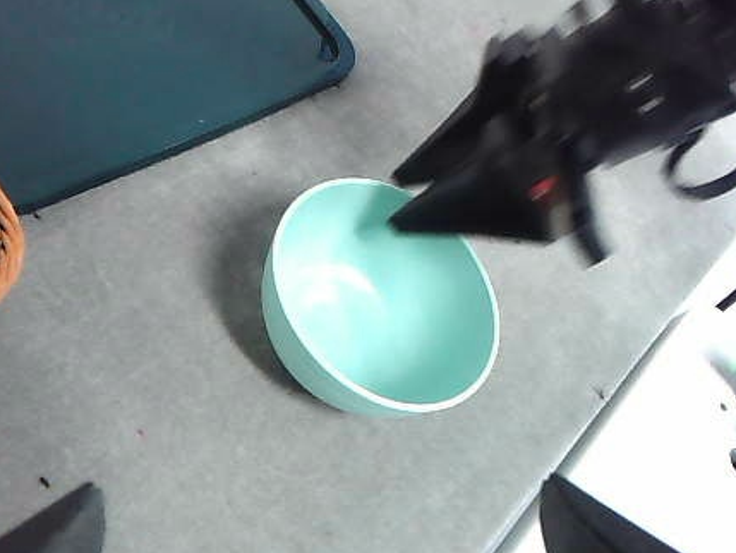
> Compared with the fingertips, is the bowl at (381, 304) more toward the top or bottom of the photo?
Top
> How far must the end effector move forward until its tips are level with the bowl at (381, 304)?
29.0 cm
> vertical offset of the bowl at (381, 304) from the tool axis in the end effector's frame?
7.2 cm down
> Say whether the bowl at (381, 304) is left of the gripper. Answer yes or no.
No
